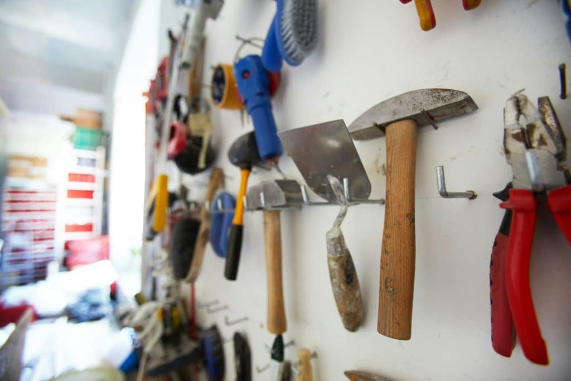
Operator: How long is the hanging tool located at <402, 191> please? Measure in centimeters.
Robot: 26.4
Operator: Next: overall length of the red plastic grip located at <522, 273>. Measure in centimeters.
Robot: 13.6
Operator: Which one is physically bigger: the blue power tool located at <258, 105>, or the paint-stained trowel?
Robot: paint-stained trowel
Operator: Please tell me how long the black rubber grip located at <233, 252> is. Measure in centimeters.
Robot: 10.1
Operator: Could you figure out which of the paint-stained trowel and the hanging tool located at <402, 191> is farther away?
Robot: paint-stained trowel
